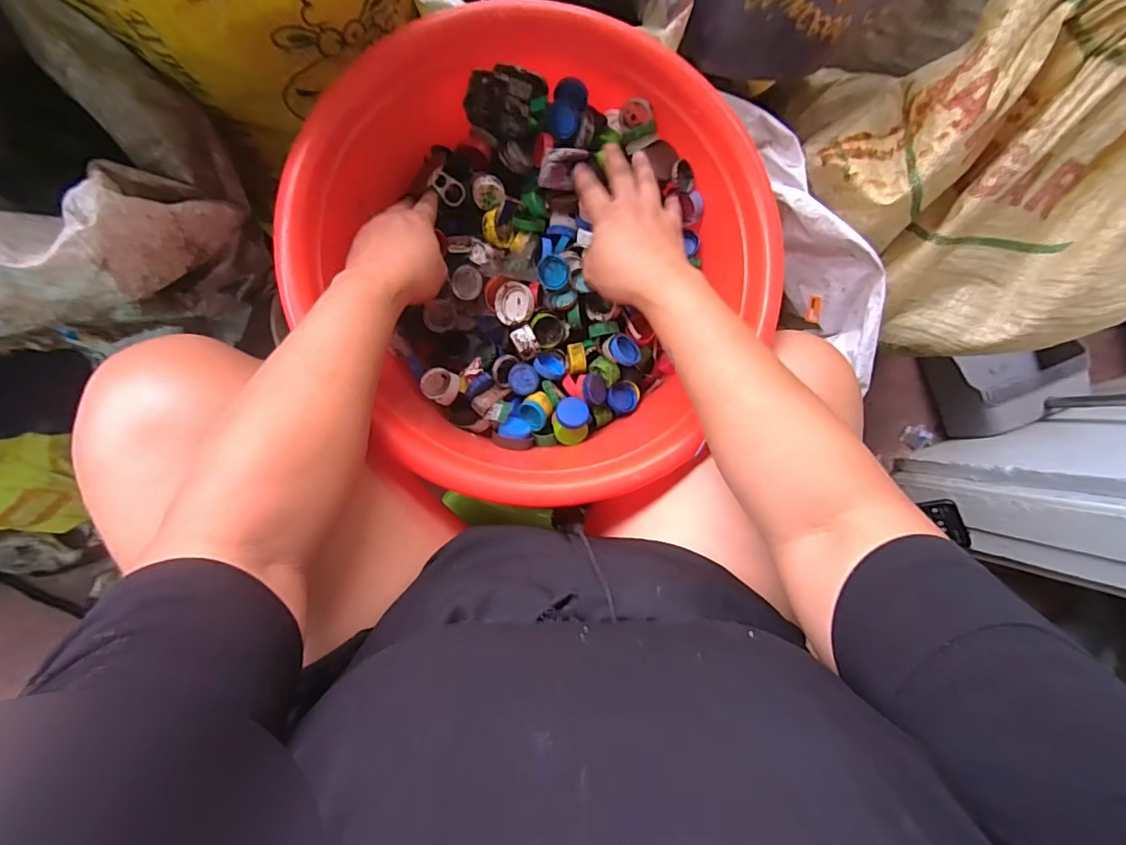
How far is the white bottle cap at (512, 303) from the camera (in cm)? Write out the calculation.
Opposite edges: (513, 280), (513, 326)
Real span ≈ 4.5 cm
Span in pixels = 326 - 280 = 46 px
Focal length ≈ 500 px
Distance from the camera = focal length · real span / span in pixels = 500 · 4.5 / 46 = 48.9 cm
